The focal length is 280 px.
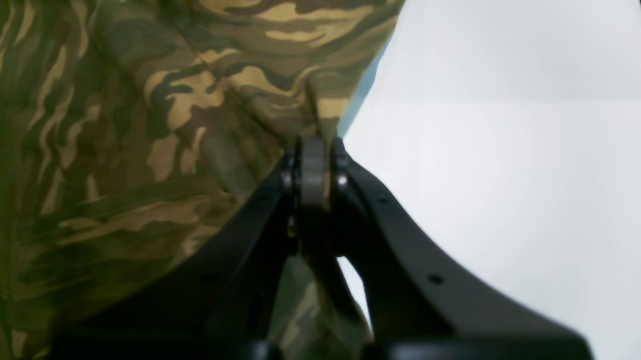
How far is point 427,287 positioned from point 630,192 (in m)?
0.259

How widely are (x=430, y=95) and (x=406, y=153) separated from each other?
4.6cm

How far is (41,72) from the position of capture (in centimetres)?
17.1

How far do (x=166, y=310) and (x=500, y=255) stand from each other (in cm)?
21.8

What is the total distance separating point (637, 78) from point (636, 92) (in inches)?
0.42

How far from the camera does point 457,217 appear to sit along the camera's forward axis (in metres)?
0.197

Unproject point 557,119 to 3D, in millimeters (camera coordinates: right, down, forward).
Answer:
(175, -45, 202)

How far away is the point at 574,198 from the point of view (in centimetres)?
20.1

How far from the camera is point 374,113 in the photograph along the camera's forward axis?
0.645 feet

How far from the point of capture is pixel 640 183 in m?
0.203

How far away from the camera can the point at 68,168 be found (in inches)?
6.59

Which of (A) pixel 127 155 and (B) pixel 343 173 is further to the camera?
(A) pixel 127 155

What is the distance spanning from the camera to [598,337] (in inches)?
7.83

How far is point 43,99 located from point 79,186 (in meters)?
0.061

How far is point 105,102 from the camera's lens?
17.0 centimetres

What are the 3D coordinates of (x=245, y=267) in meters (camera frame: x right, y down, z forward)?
(-0.017, 0.020, 0.062)

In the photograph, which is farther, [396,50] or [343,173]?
[396,50]

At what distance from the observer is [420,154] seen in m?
0.197

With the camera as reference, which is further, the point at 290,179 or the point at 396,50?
the point at 396,50

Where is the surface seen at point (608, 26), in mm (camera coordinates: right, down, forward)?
(221, -118, 206)

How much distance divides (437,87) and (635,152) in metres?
0.160
